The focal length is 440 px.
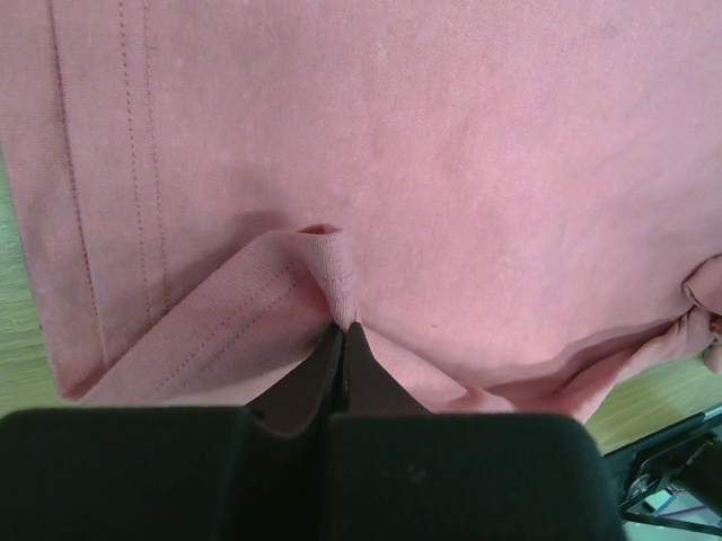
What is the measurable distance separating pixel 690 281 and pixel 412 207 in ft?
0.798

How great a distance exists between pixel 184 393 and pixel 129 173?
0.076m

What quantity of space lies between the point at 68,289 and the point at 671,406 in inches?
18.37

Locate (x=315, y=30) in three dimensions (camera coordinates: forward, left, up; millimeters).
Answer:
(131, 15, 73)

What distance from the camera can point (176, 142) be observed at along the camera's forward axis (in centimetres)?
12.8

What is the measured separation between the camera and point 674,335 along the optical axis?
31.3 cm

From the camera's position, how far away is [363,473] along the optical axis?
0.100 ft

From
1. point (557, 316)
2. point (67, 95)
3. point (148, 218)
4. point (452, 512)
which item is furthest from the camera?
point (557, 316)

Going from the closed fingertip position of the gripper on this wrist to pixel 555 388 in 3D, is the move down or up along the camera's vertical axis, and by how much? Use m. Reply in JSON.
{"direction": "down", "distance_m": 0.054}

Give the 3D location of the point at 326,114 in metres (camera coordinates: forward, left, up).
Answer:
(0.144, 0.012, 0.053)

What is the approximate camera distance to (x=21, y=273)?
127 millimetres

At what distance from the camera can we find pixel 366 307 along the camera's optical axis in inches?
7.32

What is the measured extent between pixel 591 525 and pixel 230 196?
0.134 m

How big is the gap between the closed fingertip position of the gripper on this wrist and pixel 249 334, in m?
0.033

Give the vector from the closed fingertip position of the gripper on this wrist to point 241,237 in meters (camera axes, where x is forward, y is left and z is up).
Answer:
(0.001, 0.035, 0.032)

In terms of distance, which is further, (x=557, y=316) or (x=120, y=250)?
(x=557, y=316)

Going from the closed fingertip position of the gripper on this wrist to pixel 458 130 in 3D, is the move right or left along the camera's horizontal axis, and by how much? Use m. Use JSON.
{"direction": "right", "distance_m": 0.042}

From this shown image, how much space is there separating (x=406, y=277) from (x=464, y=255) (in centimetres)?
3.0

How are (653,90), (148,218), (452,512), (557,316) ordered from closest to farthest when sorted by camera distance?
(452,512)
(148,218)
(653,90)
(557,316)

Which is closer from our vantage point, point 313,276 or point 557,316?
point 313,276

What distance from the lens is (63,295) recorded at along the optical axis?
13.3cm

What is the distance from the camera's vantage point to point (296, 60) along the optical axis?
0.133 metres

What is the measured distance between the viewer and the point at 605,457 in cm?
37.6

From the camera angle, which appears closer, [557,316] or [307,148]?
[307,148]

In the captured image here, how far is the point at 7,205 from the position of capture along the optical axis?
0.390 ft

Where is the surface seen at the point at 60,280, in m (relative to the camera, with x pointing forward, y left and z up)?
(0.131, 0.091, -0.001)

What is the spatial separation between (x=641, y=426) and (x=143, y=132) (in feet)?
1.436
